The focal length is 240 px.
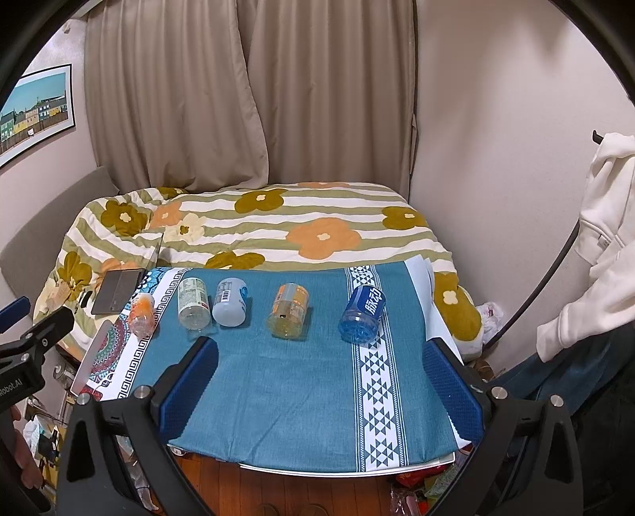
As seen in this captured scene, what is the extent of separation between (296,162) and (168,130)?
897 millimetres

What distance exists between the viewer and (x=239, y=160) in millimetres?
1338

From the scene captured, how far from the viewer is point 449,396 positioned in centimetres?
7.9

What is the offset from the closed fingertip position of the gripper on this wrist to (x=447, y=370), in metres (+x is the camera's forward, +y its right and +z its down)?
(-0.046, 0.052, 0.004)

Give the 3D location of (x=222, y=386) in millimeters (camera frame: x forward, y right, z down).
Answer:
(336, -151, 184)

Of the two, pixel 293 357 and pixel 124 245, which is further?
pixel 124 245

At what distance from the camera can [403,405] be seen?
0.308m

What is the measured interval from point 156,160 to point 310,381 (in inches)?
65.98

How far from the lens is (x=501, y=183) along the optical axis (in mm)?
657

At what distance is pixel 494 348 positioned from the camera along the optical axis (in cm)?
71.7

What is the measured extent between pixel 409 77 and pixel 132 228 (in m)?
1.814

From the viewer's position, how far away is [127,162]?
3.888ft

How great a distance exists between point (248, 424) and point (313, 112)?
4.924 ft

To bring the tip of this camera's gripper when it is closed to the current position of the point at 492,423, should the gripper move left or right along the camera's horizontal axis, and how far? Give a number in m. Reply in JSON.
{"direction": "right", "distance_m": 0.053}

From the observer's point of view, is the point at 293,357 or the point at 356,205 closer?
the point at 293,357

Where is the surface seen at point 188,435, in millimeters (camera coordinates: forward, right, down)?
(263, -193, 245)

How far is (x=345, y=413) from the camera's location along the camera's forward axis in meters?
0.307

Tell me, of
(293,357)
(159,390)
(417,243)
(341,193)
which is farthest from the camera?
(341,193)

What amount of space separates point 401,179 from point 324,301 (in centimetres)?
128.6

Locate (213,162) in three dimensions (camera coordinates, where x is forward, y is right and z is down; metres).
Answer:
(1.343, -0.663, -0.685)

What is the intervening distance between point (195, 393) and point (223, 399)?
0.969ft

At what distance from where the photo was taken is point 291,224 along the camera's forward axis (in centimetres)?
104.4

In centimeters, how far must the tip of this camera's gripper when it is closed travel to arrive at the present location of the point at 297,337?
29.4

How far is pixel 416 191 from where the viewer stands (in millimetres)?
1371

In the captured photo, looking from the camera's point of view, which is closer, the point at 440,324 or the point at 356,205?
the point at 440,324

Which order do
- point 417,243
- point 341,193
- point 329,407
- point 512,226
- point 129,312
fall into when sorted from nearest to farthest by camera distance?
1. point 329,407
2. point 129,312
3. point 512,226
4. point 417,243
5. point 341,193

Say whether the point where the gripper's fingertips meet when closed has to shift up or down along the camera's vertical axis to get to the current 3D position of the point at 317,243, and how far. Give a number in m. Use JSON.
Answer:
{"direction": "up", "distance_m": 0.143}
